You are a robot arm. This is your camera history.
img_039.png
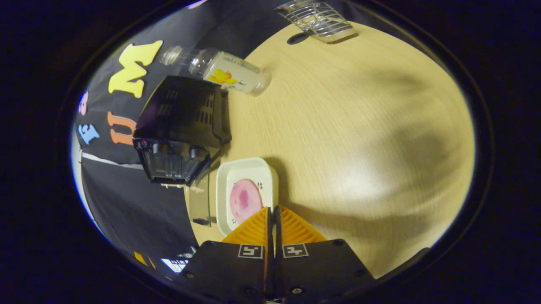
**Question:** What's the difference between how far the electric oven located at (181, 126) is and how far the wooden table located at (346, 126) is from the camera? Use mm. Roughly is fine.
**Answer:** 79mm.

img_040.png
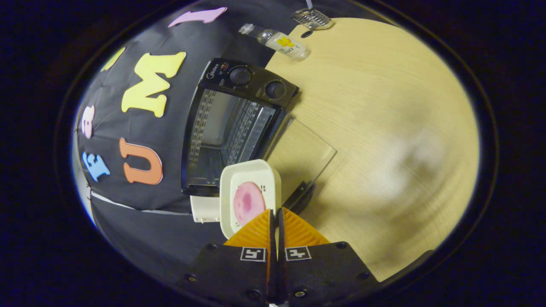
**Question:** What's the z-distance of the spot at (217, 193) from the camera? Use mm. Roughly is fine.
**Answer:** 328mm.

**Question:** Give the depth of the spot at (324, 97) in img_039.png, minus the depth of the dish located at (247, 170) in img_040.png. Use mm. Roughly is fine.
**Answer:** -71mm.

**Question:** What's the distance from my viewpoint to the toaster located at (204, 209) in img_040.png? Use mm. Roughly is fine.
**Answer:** 489mm.

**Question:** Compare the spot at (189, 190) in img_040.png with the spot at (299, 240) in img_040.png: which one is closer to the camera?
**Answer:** The spot at (299, 240) in img_040.png.

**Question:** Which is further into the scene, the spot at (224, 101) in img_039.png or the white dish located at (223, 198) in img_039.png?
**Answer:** The spot at (224, 101) in img_039.png.

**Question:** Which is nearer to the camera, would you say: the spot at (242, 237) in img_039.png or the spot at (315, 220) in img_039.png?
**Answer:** The spot at (242, 237) in img_039.png.

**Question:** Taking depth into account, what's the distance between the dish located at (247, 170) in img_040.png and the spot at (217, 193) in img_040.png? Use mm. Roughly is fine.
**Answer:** 190mm.

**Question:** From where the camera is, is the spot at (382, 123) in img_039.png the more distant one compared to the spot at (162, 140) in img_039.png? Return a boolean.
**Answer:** False

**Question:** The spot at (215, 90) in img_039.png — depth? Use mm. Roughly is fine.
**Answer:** 295mm.

